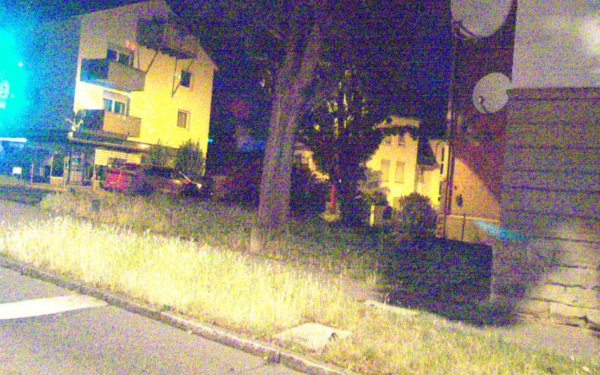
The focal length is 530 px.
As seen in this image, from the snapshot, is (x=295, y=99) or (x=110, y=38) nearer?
(x=295, y=99)

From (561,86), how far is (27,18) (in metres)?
34.9

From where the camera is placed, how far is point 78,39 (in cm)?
2956

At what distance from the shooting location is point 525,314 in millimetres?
6996

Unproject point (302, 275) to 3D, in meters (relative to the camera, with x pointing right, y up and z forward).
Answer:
(0.05, -1.30, 8.30)

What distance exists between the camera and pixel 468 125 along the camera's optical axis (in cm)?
2154

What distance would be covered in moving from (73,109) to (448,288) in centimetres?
2630

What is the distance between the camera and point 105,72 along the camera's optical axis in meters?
29.5

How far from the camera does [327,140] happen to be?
21.8m

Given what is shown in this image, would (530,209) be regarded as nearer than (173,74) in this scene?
Yes

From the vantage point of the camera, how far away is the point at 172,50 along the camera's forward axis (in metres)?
33.2

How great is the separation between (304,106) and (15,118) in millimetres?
26585

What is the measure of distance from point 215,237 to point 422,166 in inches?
1351

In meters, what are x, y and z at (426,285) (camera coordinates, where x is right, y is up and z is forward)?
(1.99, -1.47, 8.30)

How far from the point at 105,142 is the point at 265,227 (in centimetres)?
2251

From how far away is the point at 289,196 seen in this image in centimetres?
1217

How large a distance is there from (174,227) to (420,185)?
3443 cm

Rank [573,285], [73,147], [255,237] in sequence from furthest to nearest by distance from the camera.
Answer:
[73,147], [255,237], [573,285]

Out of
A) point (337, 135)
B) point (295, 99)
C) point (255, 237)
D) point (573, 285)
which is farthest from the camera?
point (337, 135)

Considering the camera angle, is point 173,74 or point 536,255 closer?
point 536,255

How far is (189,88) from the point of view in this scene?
129 feet

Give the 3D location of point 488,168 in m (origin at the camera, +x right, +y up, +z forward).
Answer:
(7.22, 0.70, 20.31)

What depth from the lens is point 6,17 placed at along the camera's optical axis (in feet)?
116
